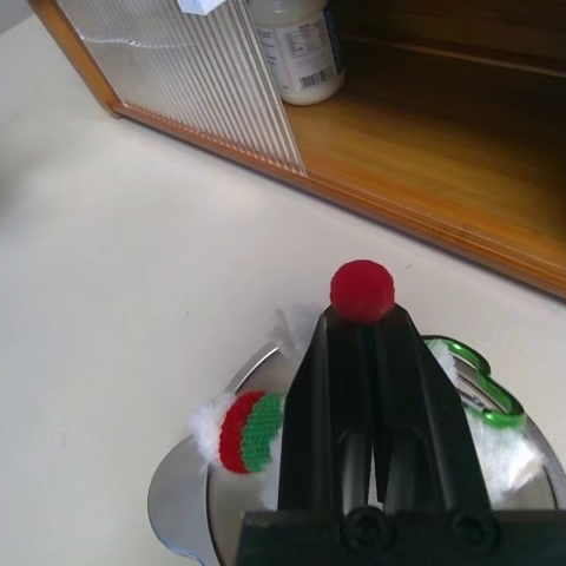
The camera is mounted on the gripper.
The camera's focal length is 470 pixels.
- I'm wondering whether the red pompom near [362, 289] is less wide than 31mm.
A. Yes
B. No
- A
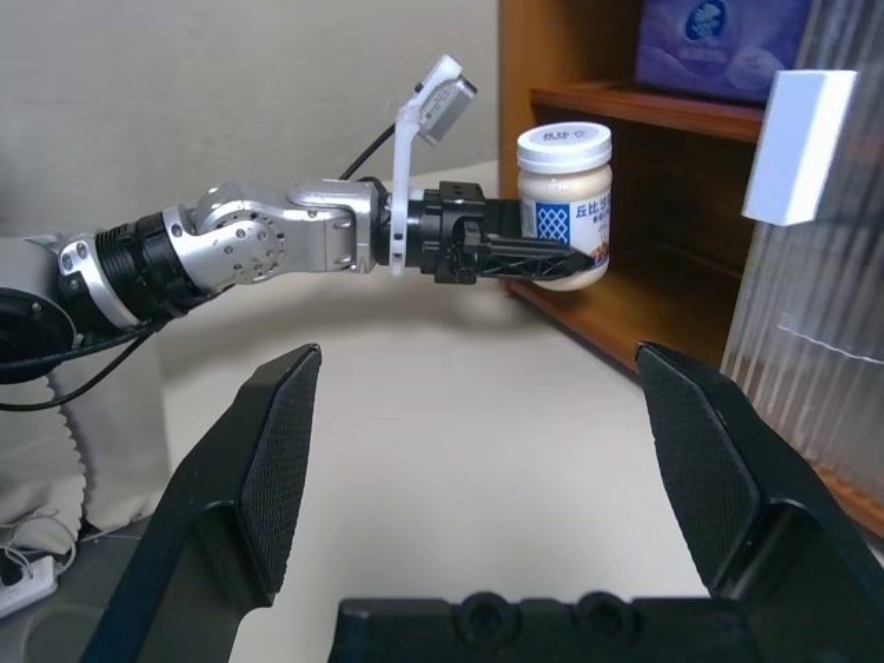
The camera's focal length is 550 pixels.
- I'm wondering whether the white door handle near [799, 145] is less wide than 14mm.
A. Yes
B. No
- B
